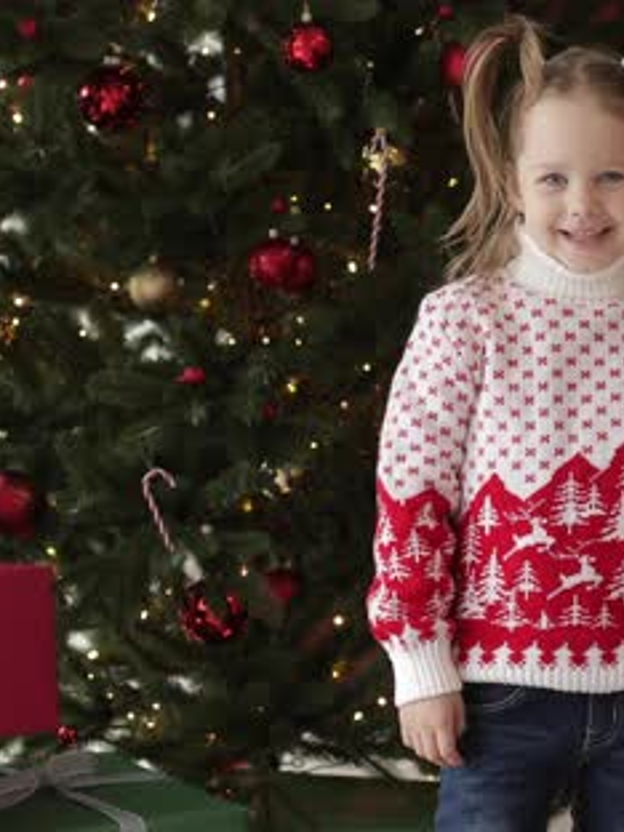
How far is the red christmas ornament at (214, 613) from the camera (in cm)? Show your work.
Opposite edges: (180, 613), (248, 613)
True span ≈ 9.4 cm
Span in the image = 248 − 180 = 68 px
Focal length ≈ 2450 px
Distance = focal length × true span ÷ span in the image = 2450 × 9.4 ÷ 68 = 338.7 cm
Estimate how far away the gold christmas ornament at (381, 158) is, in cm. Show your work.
Opposite edges: (370, 139), (402, 166)
True span ≈ 5.7 cm
Span in the image = √((402 − 370)² + (166 − 139)²) = 42 px
Distance = focal length × true span ÷ span in the image = 2450 × 5.7 ÷ 42 = 332.5 cm
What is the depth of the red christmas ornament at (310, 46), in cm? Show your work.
Opposite edges: (307, 22), (307, 70)
True span ≈ 6.4 cm
Span in the image = 70 − 22 = 48 px
Distance = focal length × true span ÷ span in the image = 2450 × 6.4 ÷ 48 = 326.7 cm
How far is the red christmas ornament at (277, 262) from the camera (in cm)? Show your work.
Opposite edges: (248, 265), (314, 265)
True span ≈ 8.9 cm
Span in the image = 314 − 248 = 66 px
Distance = focal length × true span ÷ span in the image = 2450 × 8.9 ÷ 66 = 330.4 cm
